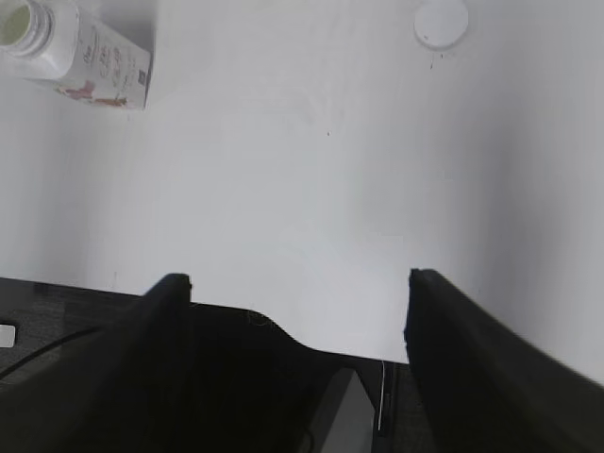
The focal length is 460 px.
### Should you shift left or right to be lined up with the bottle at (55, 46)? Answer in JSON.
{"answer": "left"}

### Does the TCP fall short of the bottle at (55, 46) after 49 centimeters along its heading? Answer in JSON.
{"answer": false}

